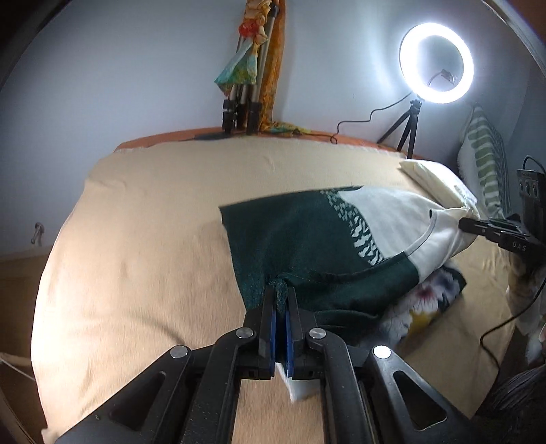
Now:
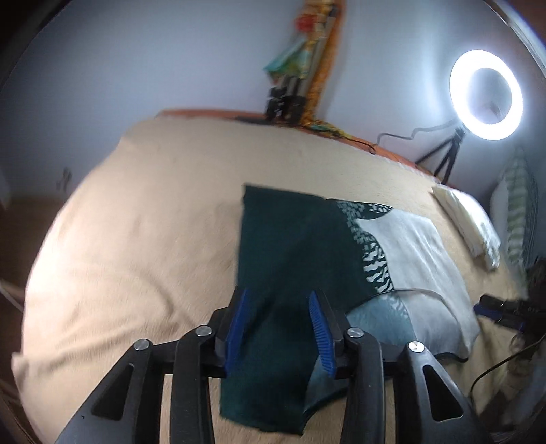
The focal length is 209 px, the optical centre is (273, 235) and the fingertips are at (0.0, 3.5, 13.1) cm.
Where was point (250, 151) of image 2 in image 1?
[218, 169]
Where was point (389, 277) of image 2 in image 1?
[377, 249]
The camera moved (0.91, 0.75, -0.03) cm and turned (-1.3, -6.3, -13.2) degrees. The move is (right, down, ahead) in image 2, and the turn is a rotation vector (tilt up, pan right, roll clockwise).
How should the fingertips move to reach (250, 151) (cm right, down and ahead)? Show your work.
In image 1: (218, 169)
Lens distortion: small
Without the rotation = (218, 169) rotated by (1.3, 6.3, 13.2) degrees = (258, 157)
Parallax in x = 258 - 250 = 8 px, too small to triangulate
Depth ~ 29.2 cm
Right of the camera ~ -3.4 cm
Down from the camera ~ -12.4 cm
Offset = (right, down, depth) - fingertips = (-3.4, -12.4, 29.2) - (0.0, 3.5, 13.1) = (-3.4, -15.9, 16.1) cm
Between the fingers? no
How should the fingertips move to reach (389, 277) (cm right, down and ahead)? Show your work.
In image 1: (377, 249)
Lens distortion: too large to triangulate
Depth ~ 18.6 cm
Right of the camera ~ 11.8 cm
Down from the camera ~ 4.3 cm
Offset = (right, down, depth) - fingertips = (11.8, 4.3, 18.6) - (0.0, 3.5, 13.1) = (11.8, 0.8, 5.5) cm
Between the fingers? no
